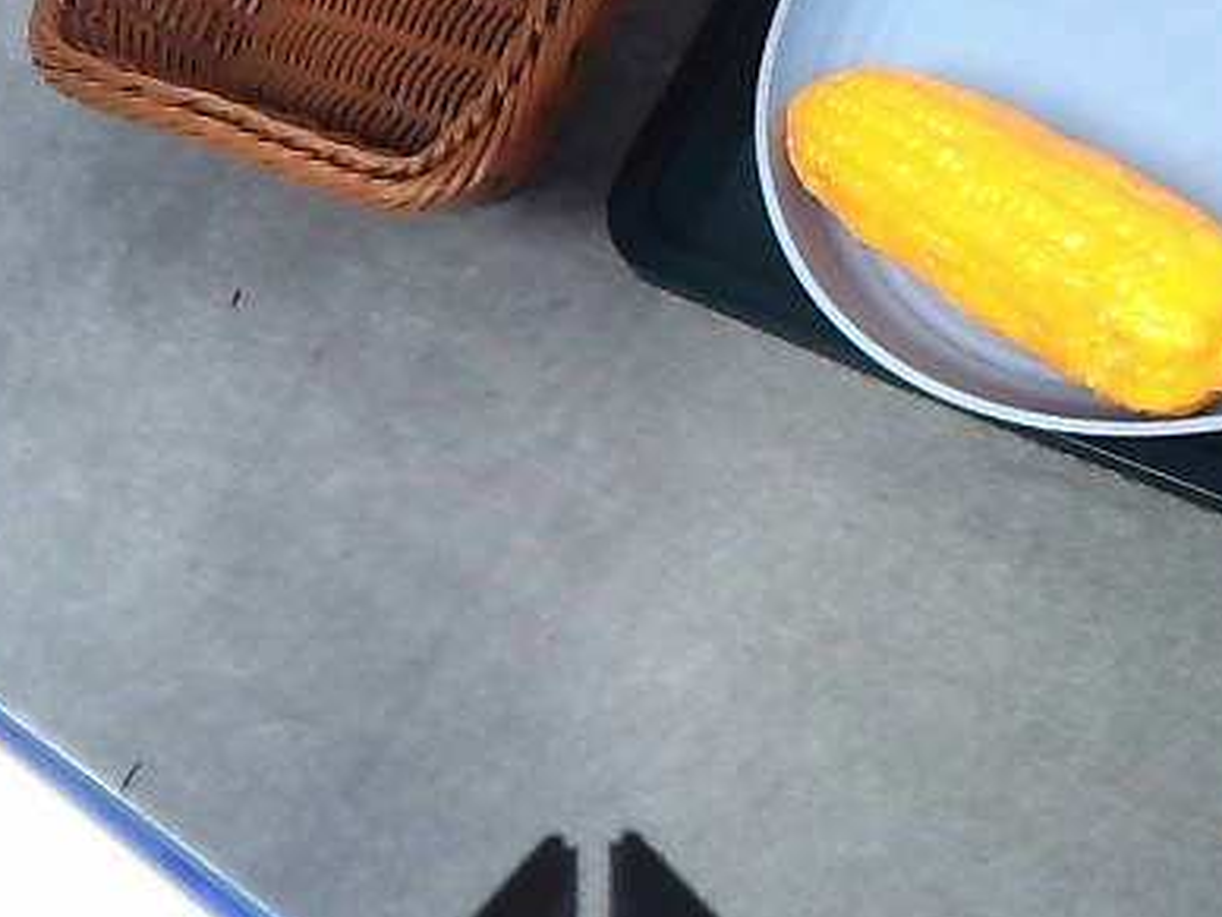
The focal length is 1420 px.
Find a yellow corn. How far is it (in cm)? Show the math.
Location: (1053, 241)
Endpoints: (976, 320), (1081, 144)
Size in the image = √((1081 − 976)² + (320 − 144)²) = 205 px
Actual size ≈ 4.4 cm
Distance = focal length × actual size / size in the image = 1420 × 4.4 / 205 = 30.5 cm
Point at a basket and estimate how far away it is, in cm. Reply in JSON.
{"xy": [366, 20], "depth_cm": 46.5}
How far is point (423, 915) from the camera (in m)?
0.37
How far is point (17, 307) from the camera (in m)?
0.50
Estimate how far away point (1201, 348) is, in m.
0.29
